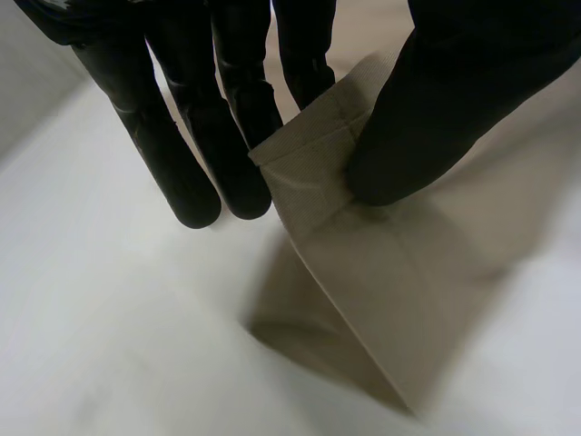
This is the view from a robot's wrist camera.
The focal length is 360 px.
**Question:** Please determine how far apart the spot at pixel column 206, row 349 and the spot at pixel column 454, row 294 are. Give it in centimetres. Just the number.
**Answer:** 16.5

**Question:** hey which is further back, the spot at pixel column 33, row 142 or the spot at pixel column 242, row 273
**Answer:** spot at pixel column 33, row 142

**Question:** quick check: the spot at pixel column 206, row 349 or the spot at pixel column 407, row 402 closer to cam?
**Answer:** spot at pixel column 407, row 402

**Question:** I need to know which of the spot at pixel column 454, row 294 and the spot at pixel column 566, row 371 is farther from the camera.
**Answer:** spot at pixel column 454, row 294

**Question:** Tell me if the spot at pixel column 548, row 342 is beyond 40 cm from the camera.
**Answer:** no

**Question:** Please estimate how far the spot at pixel column 566, row 371 lies from the spot at pixel column 407, row 402. Give it in centimetres. Just the number.
**Answer:** 7.7

